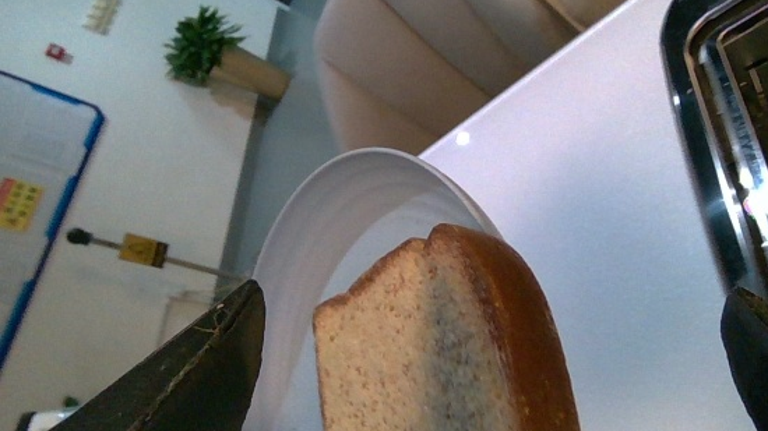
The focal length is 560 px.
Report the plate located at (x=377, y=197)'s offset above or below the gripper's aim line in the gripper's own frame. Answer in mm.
You'd move 54 mm down.
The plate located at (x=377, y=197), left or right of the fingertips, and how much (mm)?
Around 37 mm left.
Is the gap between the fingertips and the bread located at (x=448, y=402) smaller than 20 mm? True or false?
False.
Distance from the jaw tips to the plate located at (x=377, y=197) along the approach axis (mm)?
124 mm in the pointing direction.
